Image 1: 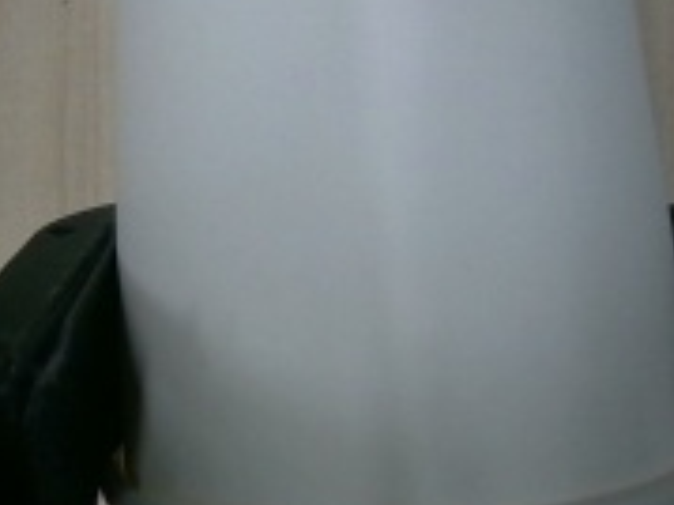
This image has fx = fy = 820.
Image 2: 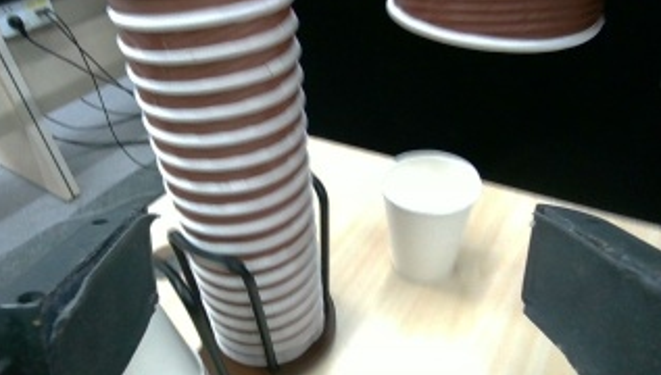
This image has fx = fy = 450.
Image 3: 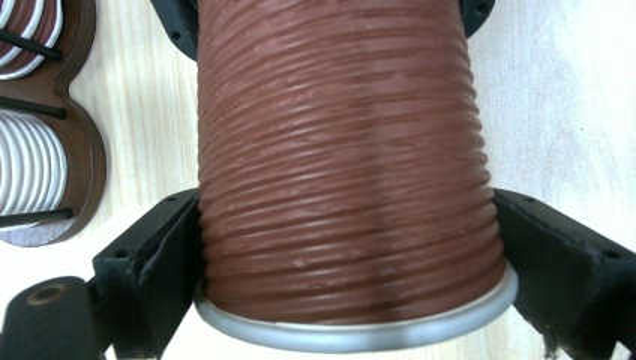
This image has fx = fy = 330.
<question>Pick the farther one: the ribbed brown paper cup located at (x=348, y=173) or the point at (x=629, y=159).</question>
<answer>point at (x=629, y=159)</answer>
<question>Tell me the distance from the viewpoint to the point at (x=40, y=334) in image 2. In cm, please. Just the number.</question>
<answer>5.6</answer>
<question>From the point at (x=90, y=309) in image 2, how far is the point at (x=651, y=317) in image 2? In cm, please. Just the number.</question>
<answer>8.4</answer>
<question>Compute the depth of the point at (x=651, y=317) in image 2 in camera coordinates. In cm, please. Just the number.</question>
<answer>6.8</answer>
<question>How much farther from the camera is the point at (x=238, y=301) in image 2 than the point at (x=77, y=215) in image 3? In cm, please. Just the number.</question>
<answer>7.1</answer>
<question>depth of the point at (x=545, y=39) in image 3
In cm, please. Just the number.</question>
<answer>16.5</answer>
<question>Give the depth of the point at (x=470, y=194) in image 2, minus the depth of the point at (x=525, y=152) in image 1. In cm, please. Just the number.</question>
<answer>27.7</answer>
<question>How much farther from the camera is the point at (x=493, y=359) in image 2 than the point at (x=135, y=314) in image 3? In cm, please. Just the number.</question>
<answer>26.8</answer>
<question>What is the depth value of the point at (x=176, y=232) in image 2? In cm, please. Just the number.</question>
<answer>26.9</answer>
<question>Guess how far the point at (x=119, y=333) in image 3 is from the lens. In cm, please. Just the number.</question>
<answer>6.6</answer>
